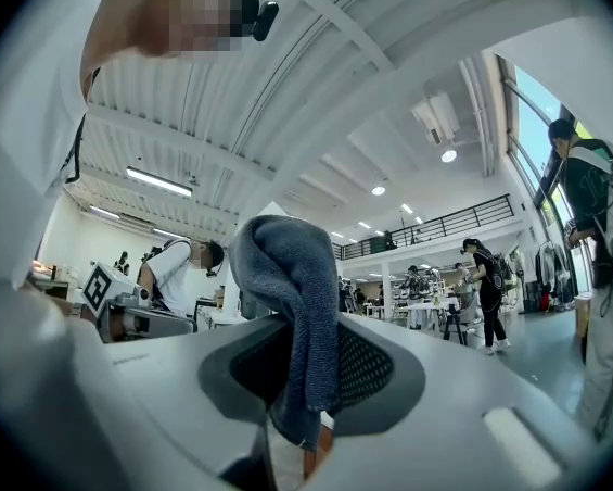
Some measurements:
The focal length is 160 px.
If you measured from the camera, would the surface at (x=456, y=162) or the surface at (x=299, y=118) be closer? surface at (x=299, y=118)
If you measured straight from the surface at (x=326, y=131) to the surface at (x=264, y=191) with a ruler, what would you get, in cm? 146
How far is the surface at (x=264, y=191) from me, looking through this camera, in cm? 252
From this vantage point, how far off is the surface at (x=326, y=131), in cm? 137
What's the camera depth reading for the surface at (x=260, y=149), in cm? 189
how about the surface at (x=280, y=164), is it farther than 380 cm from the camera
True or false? False
